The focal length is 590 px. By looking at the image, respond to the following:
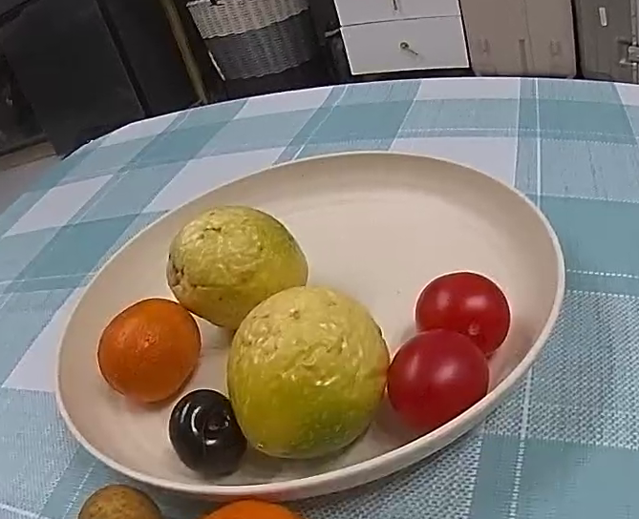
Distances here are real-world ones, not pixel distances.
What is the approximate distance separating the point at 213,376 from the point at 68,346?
0.063m

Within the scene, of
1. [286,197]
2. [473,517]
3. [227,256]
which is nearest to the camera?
[473,517]

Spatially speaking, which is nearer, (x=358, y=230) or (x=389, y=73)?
(x=358, y=230)

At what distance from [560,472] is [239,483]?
98 mm

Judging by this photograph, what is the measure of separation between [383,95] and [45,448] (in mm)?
347

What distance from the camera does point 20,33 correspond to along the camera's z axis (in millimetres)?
1903

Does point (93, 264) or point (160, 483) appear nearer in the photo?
point (160, 483)

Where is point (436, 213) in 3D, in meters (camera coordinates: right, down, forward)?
(0.053, -0.023, 0.266)

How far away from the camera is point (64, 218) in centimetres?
41.4

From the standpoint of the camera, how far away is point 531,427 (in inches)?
6.65

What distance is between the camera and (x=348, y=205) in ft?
0.953

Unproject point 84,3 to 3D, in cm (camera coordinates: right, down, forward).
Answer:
(-75.8, -93.1, 176.1)

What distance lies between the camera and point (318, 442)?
0.500 feet

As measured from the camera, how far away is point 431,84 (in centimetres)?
44.8

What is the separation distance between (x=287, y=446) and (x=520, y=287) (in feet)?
0.360

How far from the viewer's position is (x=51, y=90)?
2039mm

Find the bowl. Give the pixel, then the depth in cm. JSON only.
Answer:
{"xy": [432, 210], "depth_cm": 26.9}

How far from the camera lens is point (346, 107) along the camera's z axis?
44.2 centimetres
